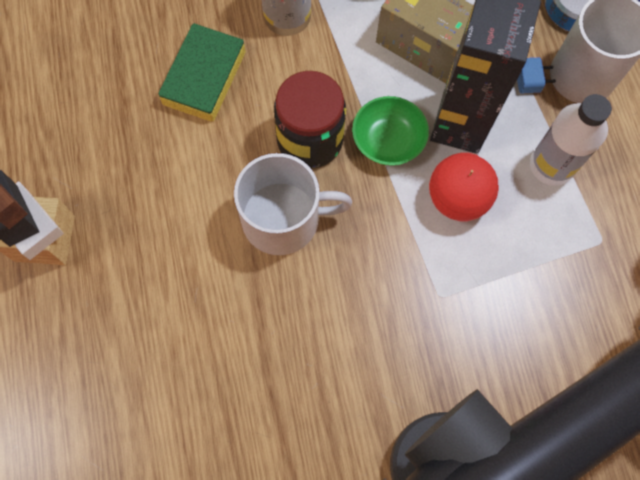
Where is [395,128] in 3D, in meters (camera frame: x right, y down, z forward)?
(0.091, -0.134, 0.891)

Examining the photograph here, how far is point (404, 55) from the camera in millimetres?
916

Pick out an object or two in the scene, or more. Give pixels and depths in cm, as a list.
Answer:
- box [424, 32]: 85.1 cm
- mug [282, 203]: 86.2 cm

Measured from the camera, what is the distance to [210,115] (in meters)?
0.879

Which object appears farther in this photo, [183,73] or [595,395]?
[183,73]

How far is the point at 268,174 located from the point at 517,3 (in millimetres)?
318

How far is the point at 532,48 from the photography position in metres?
0.933

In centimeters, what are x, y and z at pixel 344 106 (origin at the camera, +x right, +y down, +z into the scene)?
(2.7, -14.7, 81.4)

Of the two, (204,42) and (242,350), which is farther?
(204,42)

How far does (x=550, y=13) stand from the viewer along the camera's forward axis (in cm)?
93.7

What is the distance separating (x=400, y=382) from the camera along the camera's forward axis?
0.805 m

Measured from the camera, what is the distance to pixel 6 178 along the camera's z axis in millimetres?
739

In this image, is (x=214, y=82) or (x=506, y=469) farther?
(x=214, y=82)

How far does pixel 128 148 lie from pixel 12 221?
0.208m

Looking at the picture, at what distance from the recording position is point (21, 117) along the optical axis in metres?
0.896

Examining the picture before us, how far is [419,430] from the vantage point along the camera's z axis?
75.6 cm

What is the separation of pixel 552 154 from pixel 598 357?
230 mm

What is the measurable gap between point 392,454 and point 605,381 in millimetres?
244
